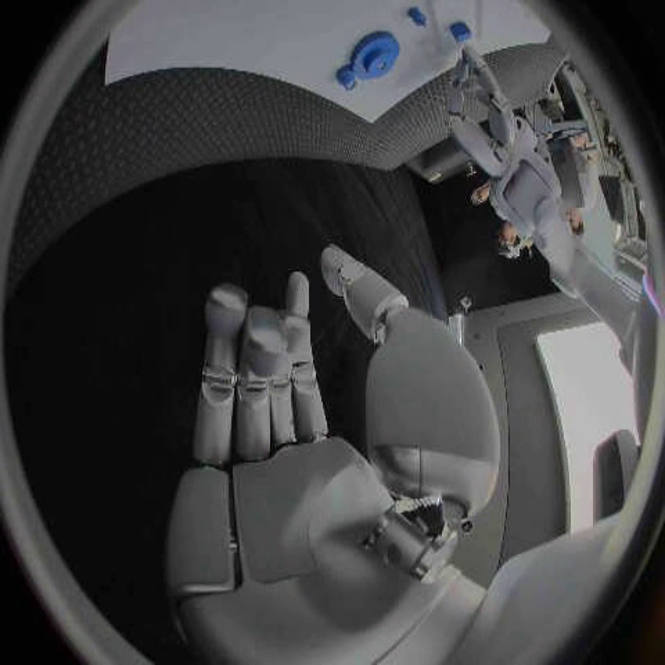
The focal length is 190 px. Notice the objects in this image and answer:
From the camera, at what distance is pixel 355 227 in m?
1.106

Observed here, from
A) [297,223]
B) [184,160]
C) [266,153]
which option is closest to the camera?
[184,160]

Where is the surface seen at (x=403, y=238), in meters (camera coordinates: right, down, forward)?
(0.769, -0.744, 1.696)

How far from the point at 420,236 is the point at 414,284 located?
671 mm

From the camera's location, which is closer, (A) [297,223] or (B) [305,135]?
(B) [305,135]

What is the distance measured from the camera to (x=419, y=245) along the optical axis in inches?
79.95

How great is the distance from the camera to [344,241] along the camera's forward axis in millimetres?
1016

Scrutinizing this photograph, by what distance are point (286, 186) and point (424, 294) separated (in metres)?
1.980

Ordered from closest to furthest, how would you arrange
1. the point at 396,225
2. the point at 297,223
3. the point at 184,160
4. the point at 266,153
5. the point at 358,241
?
1. the point at 184,160
2. the point at 266,153
3. the point at 297,223
4. the point at 358,241
5. the point at 396,225

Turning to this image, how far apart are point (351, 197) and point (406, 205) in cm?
114.4

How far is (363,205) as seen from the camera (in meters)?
1.192

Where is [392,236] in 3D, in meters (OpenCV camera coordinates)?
(0.580, -0.676, 1.514)

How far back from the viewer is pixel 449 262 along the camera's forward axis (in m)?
2.555

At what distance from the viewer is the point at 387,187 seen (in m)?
1.513

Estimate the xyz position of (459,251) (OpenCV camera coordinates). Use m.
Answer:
(2.056, -0.999, 2.379)

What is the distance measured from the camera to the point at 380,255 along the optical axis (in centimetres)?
132.3

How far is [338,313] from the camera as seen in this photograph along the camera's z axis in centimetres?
94.5

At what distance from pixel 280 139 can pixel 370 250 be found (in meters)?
1.101

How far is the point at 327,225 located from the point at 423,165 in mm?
937

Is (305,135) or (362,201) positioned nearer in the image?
(305,135)

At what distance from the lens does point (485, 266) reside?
2.242 metres

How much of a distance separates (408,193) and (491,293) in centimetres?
195.5

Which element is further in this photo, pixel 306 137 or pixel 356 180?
pixel 356 180
